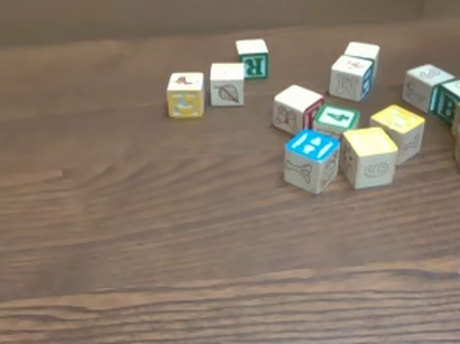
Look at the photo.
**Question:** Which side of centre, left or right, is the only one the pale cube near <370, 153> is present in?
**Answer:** Right

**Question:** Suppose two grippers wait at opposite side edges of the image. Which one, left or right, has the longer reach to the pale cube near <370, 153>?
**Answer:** Left

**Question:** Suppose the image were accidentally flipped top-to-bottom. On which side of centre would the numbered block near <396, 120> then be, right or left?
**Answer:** Right

